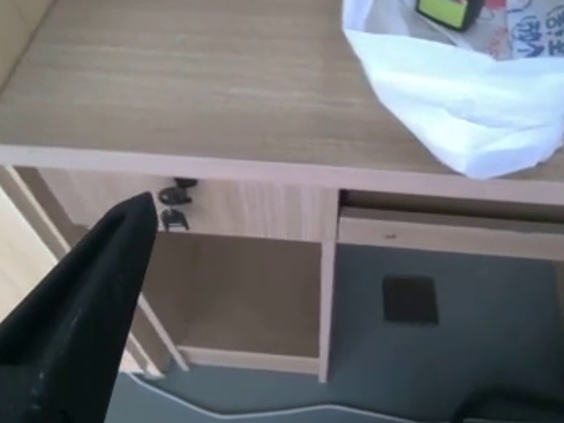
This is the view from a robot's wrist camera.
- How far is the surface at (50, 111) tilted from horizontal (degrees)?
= 0
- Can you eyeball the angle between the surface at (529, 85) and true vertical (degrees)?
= 34
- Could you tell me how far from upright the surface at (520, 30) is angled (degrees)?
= 70
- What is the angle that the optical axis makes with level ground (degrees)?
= 55
